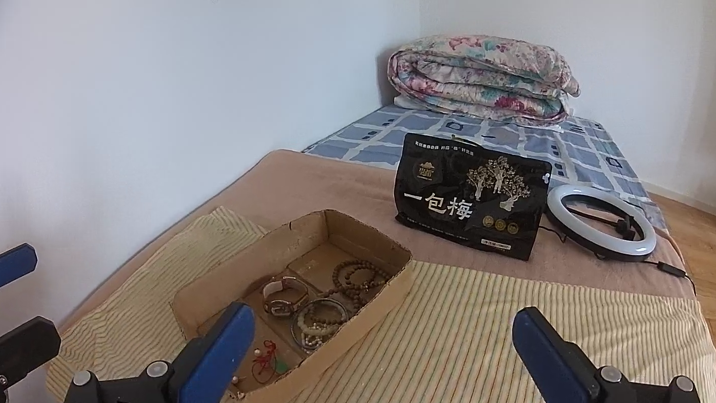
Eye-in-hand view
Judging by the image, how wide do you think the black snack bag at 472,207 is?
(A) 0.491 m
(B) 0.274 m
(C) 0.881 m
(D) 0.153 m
D
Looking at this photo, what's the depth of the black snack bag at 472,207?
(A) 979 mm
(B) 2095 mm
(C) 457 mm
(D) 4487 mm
C
